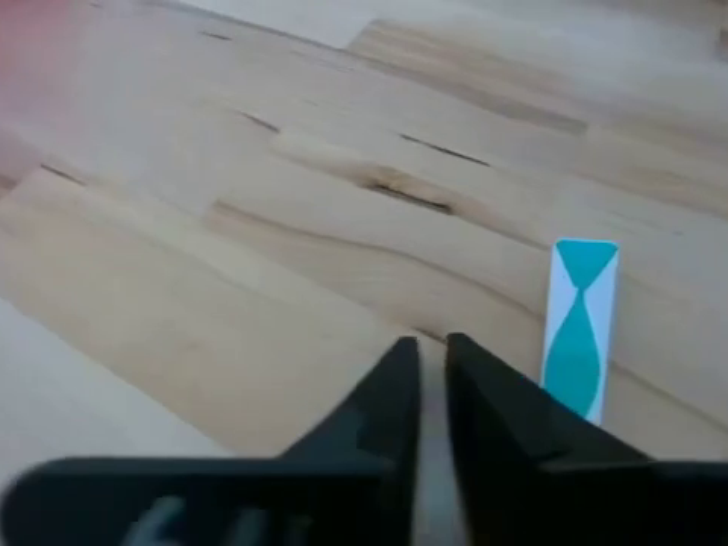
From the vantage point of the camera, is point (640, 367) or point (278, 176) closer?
point (640, 367)

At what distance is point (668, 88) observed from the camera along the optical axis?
0.426 feet

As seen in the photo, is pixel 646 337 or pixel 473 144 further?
pixel 473 144

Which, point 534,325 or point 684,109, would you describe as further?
point 684,109

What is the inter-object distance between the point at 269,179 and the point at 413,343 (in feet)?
0.185

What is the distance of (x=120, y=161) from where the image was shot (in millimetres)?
132

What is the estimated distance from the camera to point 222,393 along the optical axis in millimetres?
97

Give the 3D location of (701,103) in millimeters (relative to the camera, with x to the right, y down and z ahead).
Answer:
(91, -46, 127)

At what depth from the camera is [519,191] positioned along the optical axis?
0.113m

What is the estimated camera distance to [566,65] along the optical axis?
0.435ft

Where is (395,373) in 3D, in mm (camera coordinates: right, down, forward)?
(5, 17, 83)

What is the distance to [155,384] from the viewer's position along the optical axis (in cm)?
10.0

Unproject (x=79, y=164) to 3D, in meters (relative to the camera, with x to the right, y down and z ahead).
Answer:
(-0.076, -0.029, 0.133)

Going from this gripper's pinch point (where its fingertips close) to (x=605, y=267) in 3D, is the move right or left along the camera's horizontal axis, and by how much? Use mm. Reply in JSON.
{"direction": "right", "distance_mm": 38}

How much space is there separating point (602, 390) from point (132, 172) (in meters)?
0.124

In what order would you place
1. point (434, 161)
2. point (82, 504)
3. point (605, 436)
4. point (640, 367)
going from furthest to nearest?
point (434, 161) → point (640, 367) → point (605, 436) → point (82, 504)

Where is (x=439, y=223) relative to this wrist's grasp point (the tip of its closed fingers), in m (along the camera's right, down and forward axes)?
(0.001, -0.031, 0.002)

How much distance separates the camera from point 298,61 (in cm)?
14.5

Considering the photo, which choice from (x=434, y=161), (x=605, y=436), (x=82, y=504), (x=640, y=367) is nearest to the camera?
(x=82, y=504)

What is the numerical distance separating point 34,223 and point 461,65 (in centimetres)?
12.0

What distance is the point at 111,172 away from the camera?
13.1 centimetres

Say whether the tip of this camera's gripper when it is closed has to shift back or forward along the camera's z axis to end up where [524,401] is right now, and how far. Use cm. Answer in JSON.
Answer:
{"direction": "back", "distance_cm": 3.7}

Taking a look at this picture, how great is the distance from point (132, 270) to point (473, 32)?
11.4 centimetres

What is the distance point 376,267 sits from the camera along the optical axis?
0.351 ft

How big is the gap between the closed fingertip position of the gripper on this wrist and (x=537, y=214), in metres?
0.041

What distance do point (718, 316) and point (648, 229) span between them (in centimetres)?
2.4

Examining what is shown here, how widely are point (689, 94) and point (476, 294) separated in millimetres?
89
